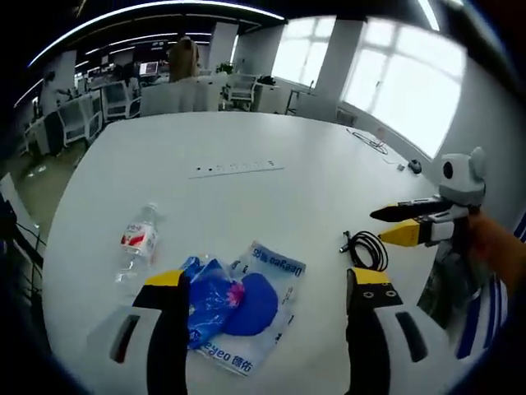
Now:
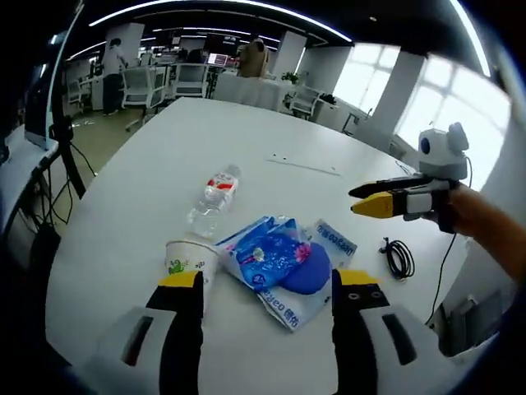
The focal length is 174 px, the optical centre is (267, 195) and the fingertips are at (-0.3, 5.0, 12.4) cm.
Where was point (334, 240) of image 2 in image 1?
[277, 263]
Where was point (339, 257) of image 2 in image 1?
[286, 282]
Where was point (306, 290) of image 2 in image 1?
[252, 330]
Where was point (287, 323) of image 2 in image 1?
[238, 370]
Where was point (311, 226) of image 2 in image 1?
[246, 253]
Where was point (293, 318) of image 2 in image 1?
[245, 363]
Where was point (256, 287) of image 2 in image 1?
[192, 345]
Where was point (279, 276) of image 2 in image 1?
[215, 326]
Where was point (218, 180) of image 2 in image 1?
[129, 234]
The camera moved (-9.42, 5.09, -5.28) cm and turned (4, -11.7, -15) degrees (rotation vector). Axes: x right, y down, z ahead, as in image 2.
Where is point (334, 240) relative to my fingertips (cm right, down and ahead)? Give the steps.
Match in image 1: (277, 263)
Lens distortion: small
With the camera's turn undone = (277, 263) rotated by (-4, 11.7, 15) degrees = (293, 284)
Disparity in y = 284 - 240 = 44 px
Pixels from centre = 284 - 195 = 89 px
Depth = (focal length · move down - pixels from centre · move ahead) / disparity = (174 · 5.09 - 89 · (-5.28)) / 44 = (885.66 - (-469.92)) / 44 = 1355.58 / 44 = 30.8 cm
Right of the camera ≈ 12.9 cm
Down from the camera ≈ 8.6 cm
From the fingertips = (right, down, depth) - fingertips = (12.9, 8.6, 30.8) - (-0.3, 5.0, 12.4) = (13.2, 3.6, 18.4) cm
Would the fingertips close on that exact spot? no
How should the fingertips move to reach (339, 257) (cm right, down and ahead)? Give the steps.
Match in image 1: (286, 282)
Lens distortion: large, but it has little effect on this depth
With the camera's turn undone = (286, 282) rotated by (-4, 11.7, 15) degrees = (297, 308)
Disparity in y = 308 - 257 = 51 px
Pixels from centre = 308 - 195 = 113 px
Depth = (focal length · move down - pixels from centre · move ahead) / disparity = (174 · 5.09 - 113 · (-5.28)) / 51 = (885.66 - (-596.64)) / 51 = 1482.3 / 51 = 29.1 cm
Right of the camera ≈ 13.5 cm
Down from the camera ≈ 11.5 cm
From the fingertips = (right, down, depth) - fingertips = (13.5, 11.5, 29.1) - (-0.3, 5.0, 12.4) = (13.8, 6.5, 16.7) cm
Would the fingertips close on that exact spot? no
